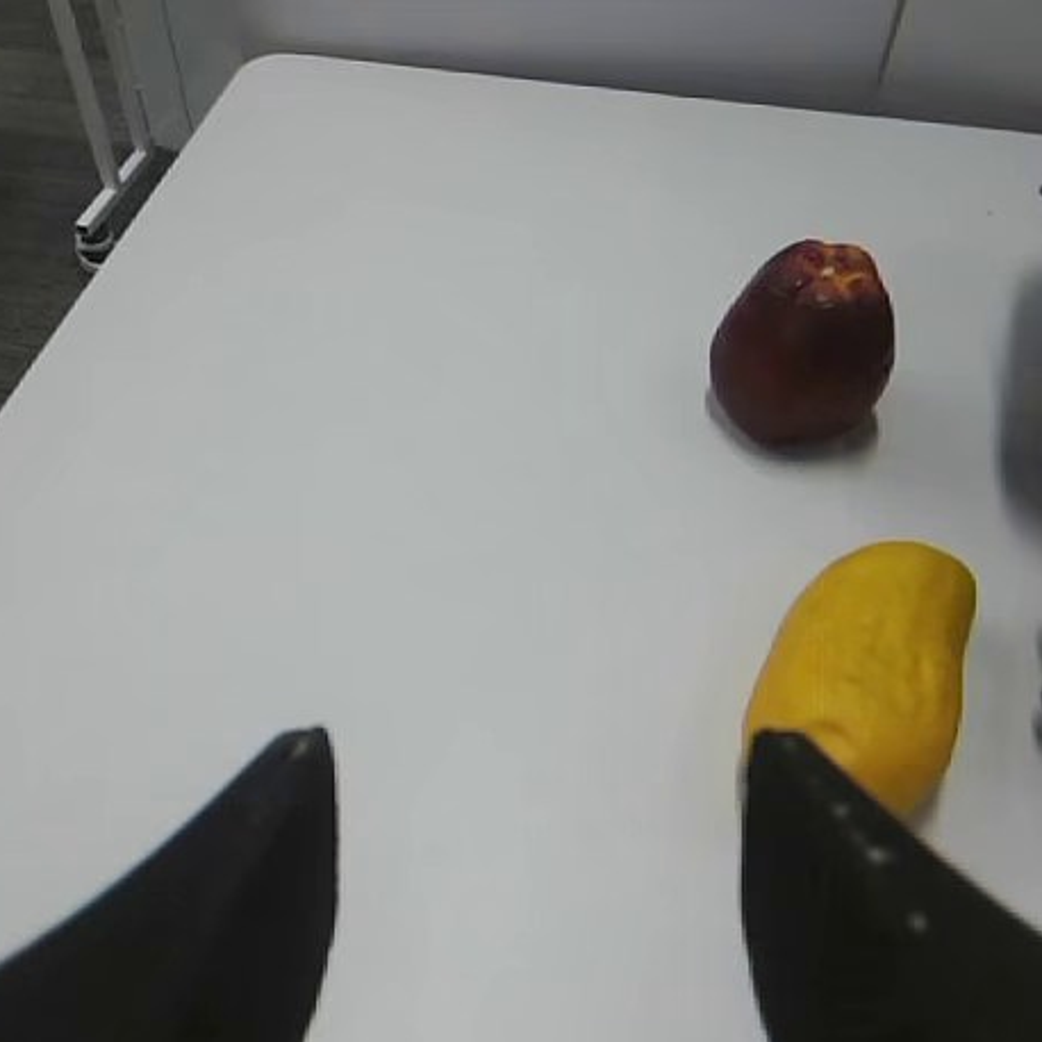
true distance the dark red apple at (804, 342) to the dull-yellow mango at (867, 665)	5.3 inches
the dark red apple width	2.7 inches
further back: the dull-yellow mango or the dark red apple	The dark red apple
